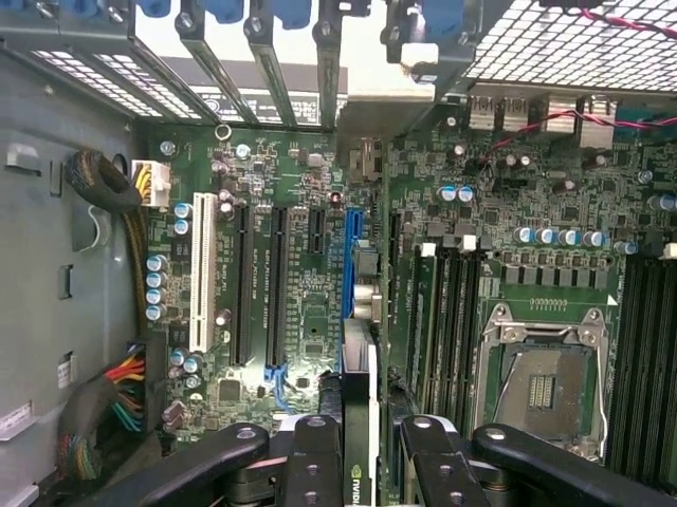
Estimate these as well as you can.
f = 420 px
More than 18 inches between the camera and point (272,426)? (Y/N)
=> N
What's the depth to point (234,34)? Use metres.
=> 0.123
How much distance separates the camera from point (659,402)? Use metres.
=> 0.245
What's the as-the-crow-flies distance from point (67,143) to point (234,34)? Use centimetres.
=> 9.5
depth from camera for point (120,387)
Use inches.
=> 7.8
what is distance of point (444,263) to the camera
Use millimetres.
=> 233
